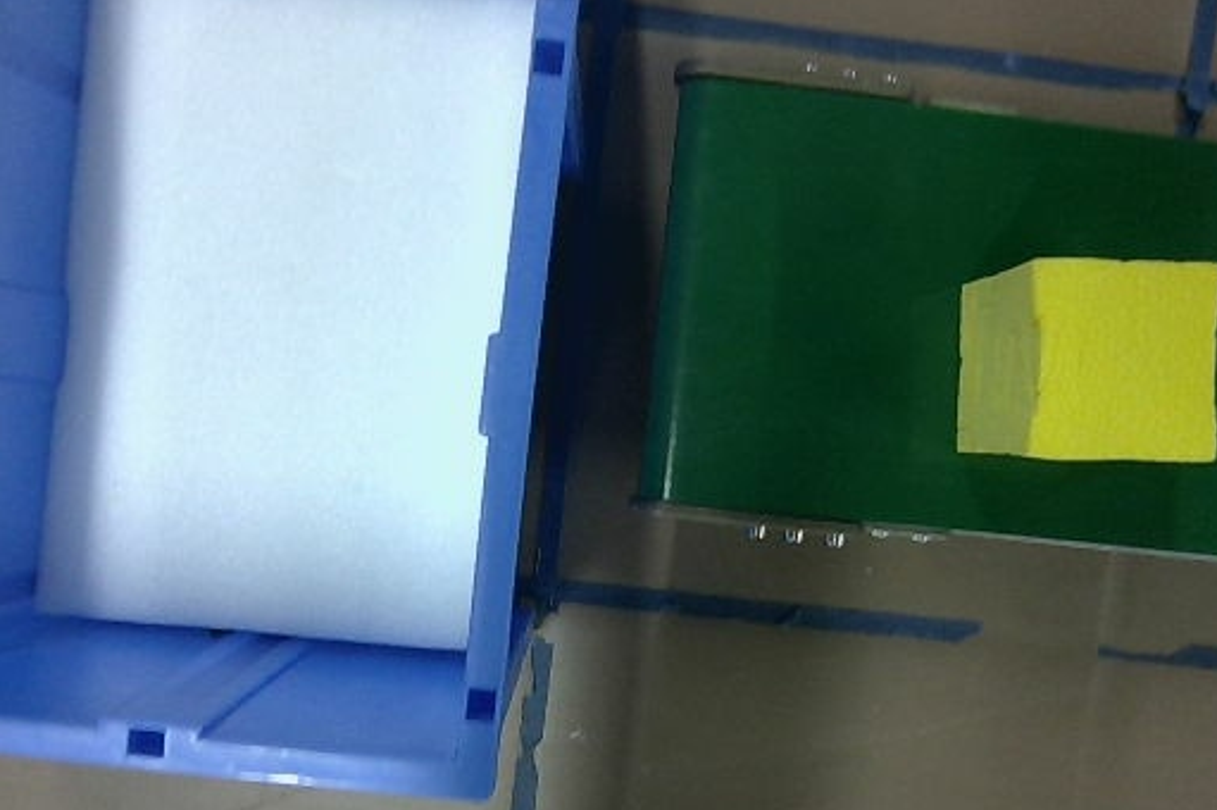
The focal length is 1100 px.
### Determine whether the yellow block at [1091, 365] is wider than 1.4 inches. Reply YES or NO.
YES

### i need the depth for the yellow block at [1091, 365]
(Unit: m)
I'd estimate 0.321 metres.

